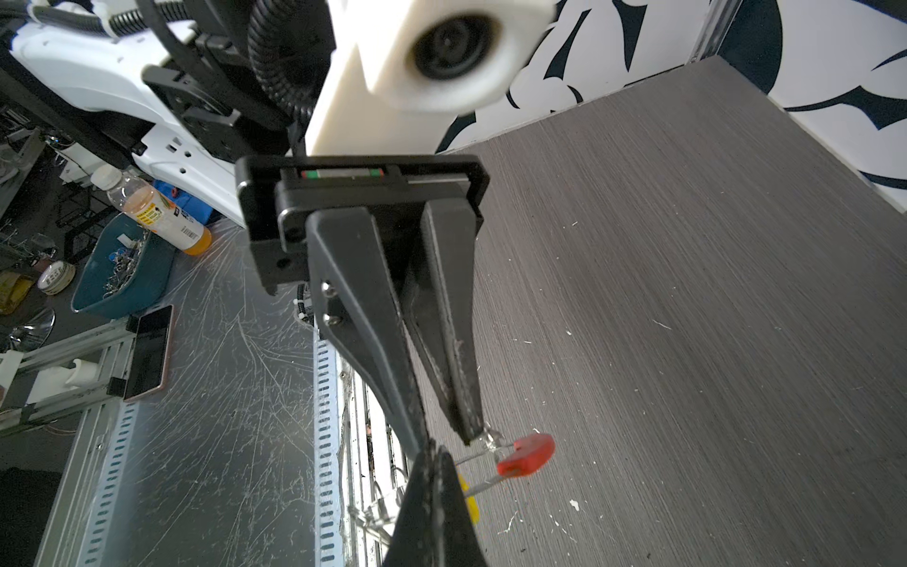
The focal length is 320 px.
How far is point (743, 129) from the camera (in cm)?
52.3
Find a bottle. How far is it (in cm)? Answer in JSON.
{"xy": [157, 210], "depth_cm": 59.5}
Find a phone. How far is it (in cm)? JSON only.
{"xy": [148, 353], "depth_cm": 59.0}
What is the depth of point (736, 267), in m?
0.43
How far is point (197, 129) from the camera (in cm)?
21.3
